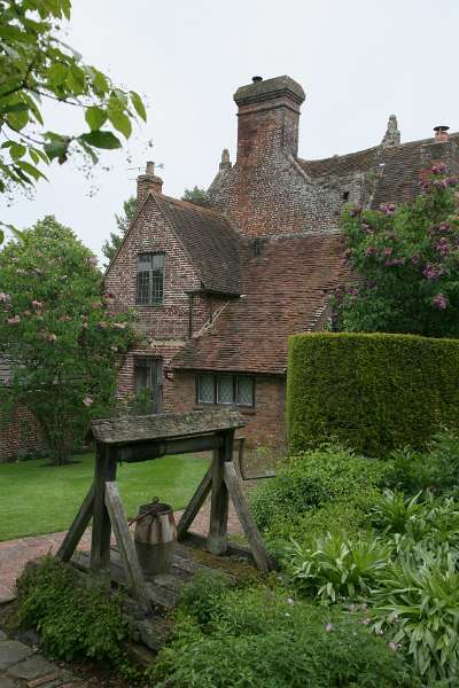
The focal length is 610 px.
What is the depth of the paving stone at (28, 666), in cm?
491.4
